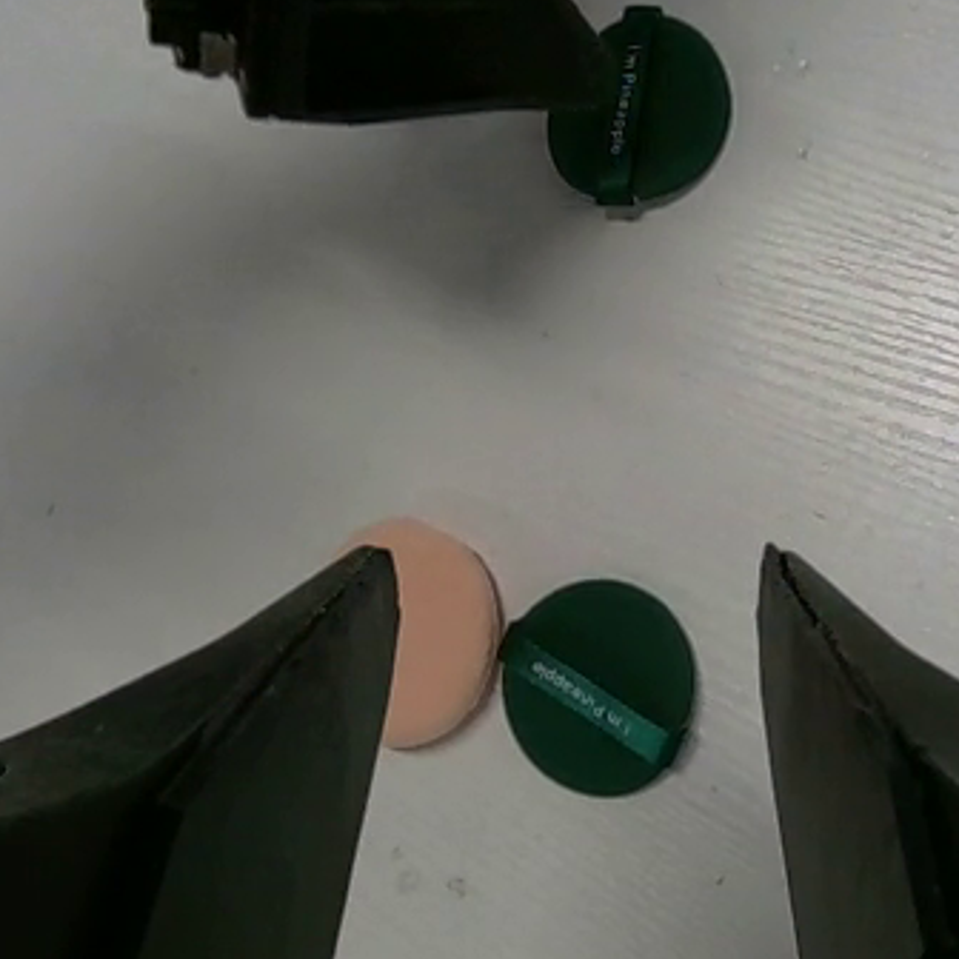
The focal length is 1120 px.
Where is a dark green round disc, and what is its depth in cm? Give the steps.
Position in the image: (600, 677)
Endpoints: (597, 580), (597, 794)
Size in the image = 794 - 580 = 214 px
Real size: about 5.2 cm
Distance = focal length * real size / size in the image = 1120 * 5.2 / 214 = 27.2 cm
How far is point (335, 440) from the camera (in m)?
0.32
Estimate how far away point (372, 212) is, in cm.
33.2
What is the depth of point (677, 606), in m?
0.28
